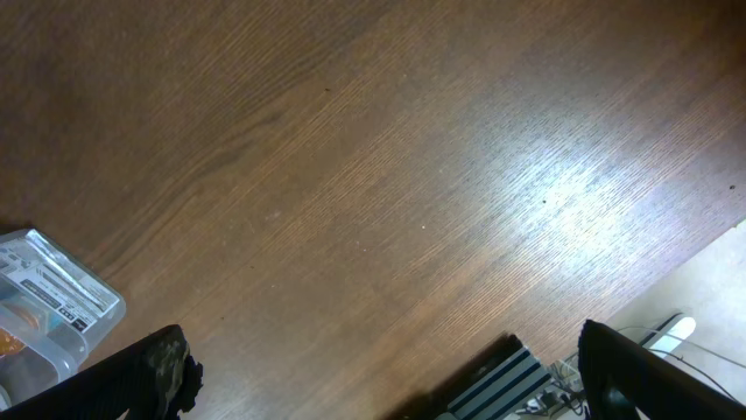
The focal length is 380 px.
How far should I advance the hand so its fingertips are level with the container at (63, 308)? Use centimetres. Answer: 16.0cm more.
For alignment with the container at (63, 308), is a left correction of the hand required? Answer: Yep.
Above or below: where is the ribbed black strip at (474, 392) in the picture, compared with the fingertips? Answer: The ribbed black strip at (474, 392) appears below the fingertips in the picture.
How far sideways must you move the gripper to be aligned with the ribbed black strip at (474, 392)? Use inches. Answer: 4.3in to the right, roughly.
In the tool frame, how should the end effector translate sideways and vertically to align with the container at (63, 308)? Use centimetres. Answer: It's 24.0cm to the left and 12.1cm down.
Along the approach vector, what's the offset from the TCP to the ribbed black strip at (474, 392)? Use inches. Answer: 8.2in from the fingertips.
